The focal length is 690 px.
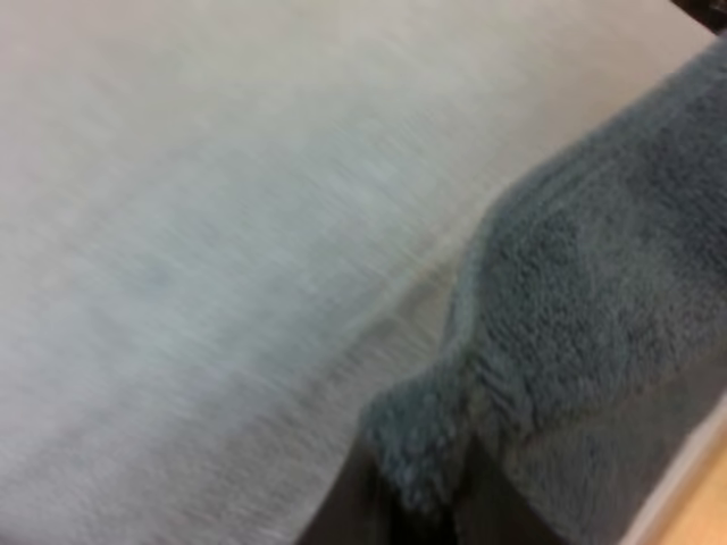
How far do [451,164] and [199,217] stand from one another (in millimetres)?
185

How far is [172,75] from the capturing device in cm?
50.5

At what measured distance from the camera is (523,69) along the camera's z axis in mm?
545

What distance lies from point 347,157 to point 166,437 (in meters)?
0.23

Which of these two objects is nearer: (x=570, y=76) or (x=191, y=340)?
(x=191, y=340)

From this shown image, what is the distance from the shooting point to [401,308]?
467mm

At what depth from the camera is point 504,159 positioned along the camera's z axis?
1.694ft

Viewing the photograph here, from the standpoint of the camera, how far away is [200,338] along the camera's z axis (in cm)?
44.1

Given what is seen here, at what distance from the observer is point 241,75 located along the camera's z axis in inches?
20.15

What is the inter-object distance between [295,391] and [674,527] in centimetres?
24.5

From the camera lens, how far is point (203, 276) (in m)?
0.46

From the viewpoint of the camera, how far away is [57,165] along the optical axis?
1.541ft

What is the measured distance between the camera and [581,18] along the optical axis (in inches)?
22.40

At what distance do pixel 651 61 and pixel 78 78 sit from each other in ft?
1.44

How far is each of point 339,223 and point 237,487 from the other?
7.33 inches

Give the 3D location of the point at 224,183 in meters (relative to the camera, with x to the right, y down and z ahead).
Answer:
(-0.106, -0.070, 0.481)

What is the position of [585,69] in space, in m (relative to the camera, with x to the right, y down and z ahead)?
(0.165, -0.171, 0.553)

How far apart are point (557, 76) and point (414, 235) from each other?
18.4 cm

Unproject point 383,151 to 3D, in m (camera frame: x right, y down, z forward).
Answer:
(0.004, -0.097, 0.505)

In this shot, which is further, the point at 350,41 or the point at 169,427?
the point at 350,41

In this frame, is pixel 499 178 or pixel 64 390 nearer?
pixel 64 390
